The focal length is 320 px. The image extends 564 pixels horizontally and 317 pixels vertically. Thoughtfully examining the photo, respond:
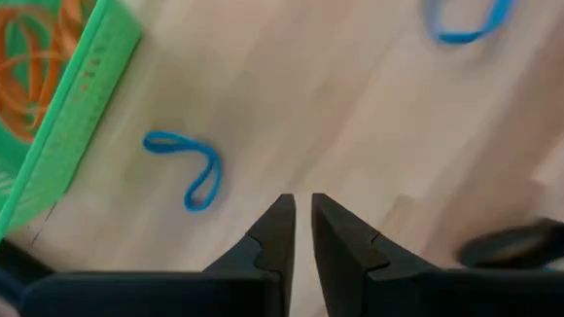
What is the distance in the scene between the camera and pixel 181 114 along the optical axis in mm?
194

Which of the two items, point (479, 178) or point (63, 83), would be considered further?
point (479, 178)

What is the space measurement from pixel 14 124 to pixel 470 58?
0.905ft

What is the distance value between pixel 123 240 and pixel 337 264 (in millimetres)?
180

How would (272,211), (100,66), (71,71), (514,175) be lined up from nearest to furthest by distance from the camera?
(272,211) < (71,71) < (100,66) < (514,175)

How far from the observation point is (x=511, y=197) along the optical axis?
18.5 cm

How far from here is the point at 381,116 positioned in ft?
0.608

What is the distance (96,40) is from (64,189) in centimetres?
10.8

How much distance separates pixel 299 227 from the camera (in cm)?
19.7

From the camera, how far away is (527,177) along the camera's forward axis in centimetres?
18.3

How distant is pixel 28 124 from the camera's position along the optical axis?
192 mm

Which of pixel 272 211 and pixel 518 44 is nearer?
pixel 272 211

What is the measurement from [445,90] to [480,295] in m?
0.170

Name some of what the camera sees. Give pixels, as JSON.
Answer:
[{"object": "blue rubber band", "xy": [203, 174]}]

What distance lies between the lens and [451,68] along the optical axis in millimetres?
179

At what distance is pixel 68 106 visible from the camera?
150mm

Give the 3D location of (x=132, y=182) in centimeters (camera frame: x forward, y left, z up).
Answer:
(20.2, 9.7, -1.5)

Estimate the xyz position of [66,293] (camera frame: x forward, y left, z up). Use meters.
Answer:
(0.035, 0.024, -0.015)
